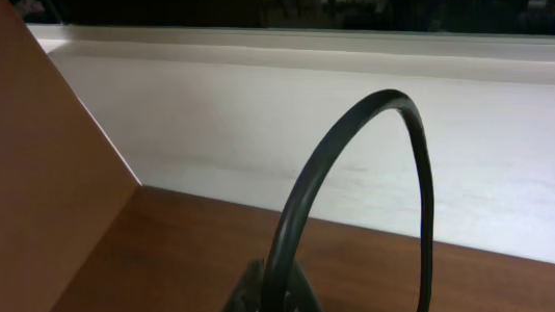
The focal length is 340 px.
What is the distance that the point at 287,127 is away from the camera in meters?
0.542

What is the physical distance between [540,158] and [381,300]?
0.329m

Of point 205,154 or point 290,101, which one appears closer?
point 290,101

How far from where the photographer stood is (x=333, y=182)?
609mm

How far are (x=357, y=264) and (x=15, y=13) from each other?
73.5 centimetres

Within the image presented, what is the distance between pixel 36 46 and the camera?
1.949 ft

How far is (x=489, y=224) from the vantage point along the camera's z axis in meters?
0.561

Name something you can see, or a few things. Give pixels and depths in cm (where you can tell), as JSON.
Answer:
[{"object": "black cable", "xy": [350, 122]}, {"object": "white wall", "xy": [364, 167], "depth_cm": 55.6}, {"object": "brown panel", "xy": [19, 178], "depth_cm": 57.8}]

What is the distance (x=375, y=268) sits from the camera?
0.617 meters

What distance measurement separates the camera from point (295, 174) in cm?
62.4

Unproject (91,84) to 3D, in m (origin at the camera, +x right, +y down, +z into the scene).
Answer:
(-0.343, -0.132, 0.623)

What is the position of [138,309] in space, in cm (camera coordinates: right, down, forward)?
(-25.8, 28.5, 62.4)

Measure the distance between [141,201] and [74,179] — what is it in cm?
16.5

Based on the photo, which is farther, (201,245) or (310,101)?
(201,245)

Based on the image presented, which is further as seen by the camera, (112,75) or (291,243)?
(112,75)

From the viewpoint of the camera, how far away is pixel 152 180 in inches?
32.14

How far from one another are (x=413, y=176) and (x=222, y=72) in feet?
1.104

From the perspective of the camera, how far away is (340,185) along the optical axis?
0.610m
